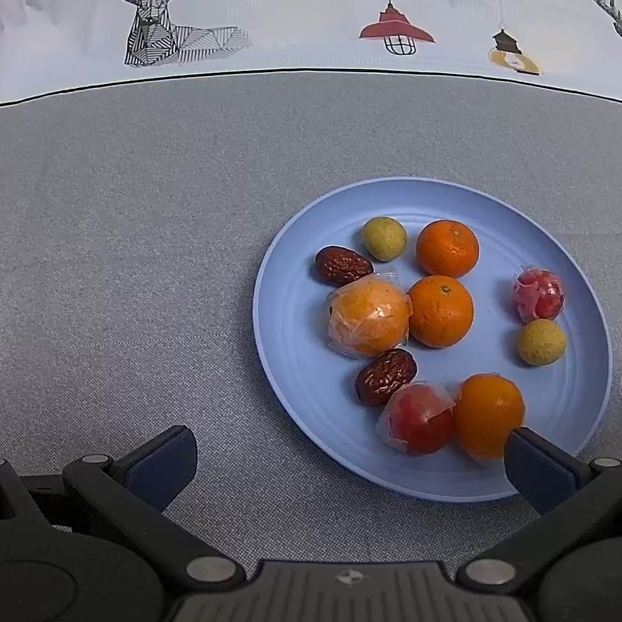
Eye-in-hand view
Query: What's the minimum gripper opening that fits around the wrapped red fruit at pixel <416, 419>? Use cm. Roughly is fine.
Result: 3 cm or so.
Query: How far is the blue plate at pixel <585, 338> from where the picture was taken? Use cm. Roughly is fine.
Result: 26 cm from the camera.
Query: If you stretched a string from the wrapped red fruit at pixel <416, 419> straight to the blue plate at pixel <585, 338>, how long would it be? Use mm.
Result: About 126 mm.
